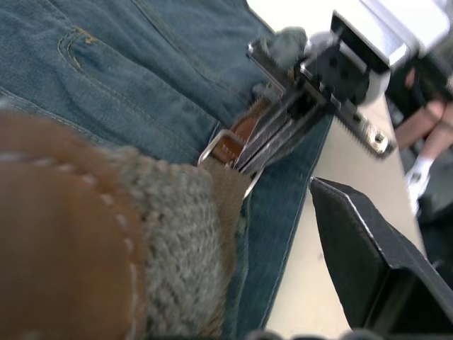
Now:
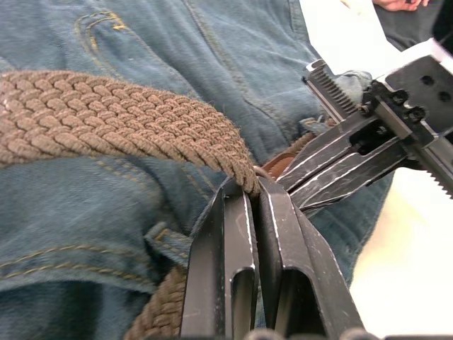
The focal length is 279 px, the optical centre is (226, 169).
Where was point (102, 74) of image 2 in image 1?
[95, 89]
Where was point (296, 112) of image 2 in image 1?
[247, 82]
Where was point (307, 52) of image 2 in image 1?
[247, 17]
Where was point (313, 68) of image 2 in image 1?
[253, 47]
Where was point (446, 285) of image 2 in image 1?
[372, 183]
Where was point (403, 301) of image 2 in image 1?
hidden
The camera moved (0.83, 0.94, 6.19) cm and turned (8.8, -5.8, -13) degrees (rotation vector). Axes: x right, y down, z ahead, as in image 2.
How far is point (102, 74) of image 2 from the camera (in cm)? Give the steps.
Match in image 1: (95, 89)
Lens distortion: small
Corrected for the turn = (95, 89) rotated by (-8.8, 5.8, 13) degrees = (147, 113)
Disparity in x = 147 - 102 = 45 px
Pixels from centre = 147 - 226 = -79 px
Depth = (focal length · move right - pixels from centre · move ahead) / disparity = (279 · 0.83 - (-79) · 6.19) / 45 = (231.57 - (-489.01)) / 45 = 720.58 / 45 = 16.0 cm
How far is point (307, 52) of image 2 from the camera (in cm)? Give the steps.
Match in image 1: (247, 17)
Lens distortion: small
Corrected for the turn = (247, 17) rotated by (-8.8, 5.8, 13) degrees = (301, 77)
Disparity in y = 77 - 52 = 25 px
Pixels from centre = 77 - 169 = -92 px
Depth = (focal length · move down - pixels from centre · move ahead) / disparity = (279 · 0.94 - (-92) · 6.19) / 25 = (262.26 - (-569.48)) / 25 = 831.74 / 25 = 33.3 cm
